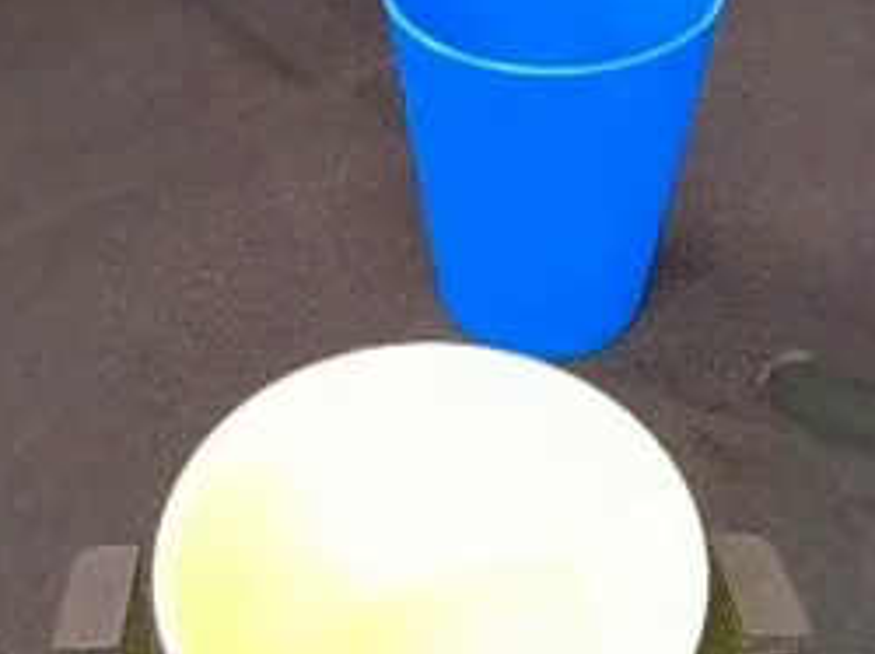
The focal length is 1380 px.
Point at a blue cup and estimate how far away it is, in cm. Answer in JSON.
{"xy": [551, 12], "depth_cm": 29.3}
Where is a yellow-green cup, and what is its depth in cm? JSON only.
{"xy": [435, 564], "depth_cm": 18.1}
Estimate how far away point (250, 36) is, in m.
0.397
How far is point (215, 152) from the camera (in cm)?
35.6
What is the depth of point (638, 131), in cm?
24.5
